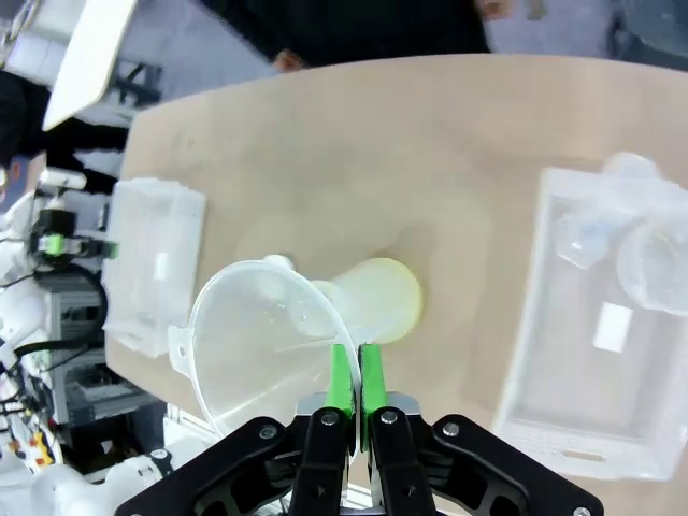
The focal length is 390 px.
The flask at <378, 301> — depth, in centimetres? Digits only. 38.8
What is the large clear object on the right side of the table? It is a clear plastic bin with some translucent items inside.
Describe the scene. A gripper with green fingertips works over a light brown table with curved edges, where clear plastic bins sit to the left and right and some translucent plasticware lies near the middle. A person in dark clothing is at the far side of the table. Robotic equipment and cables are visible on the left.
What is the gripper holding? The gripper is holding a translucent white funnel by its rim.
